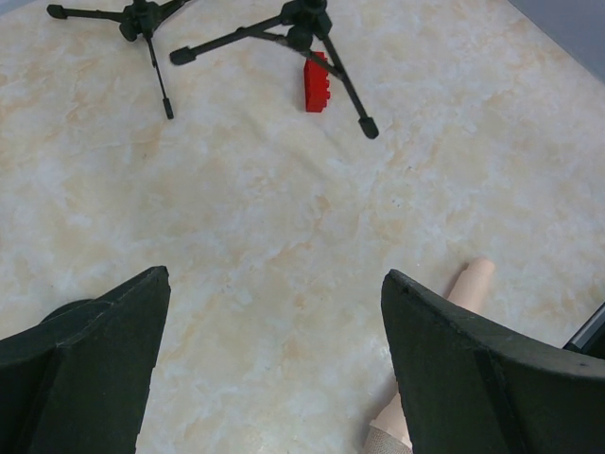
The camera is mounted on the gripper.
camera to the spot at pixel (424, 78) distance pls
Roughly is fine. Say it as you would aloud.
Fifty-four centimetres
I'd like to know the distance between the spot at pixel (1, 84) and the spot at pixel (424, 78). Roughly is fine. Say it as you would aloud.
Fifty-one centimetres
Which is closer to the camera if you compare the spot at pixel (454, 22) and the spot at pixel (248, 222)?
The spot at pixel (248, 222)
